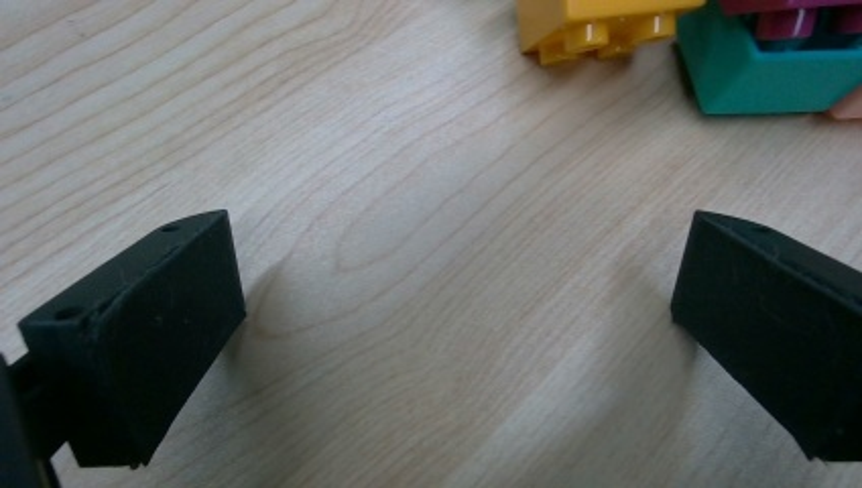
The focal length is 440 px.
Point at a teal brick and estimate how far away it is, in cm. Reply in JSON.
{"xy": [763, 70], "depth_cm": 9.7}
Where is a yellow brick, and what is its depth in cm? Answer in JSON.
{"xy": [594, 25], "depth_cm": 9.5}
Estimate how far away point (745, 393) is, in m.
0.089
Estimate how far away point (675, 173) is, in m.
0.108
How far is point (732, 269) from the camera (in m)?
0.071
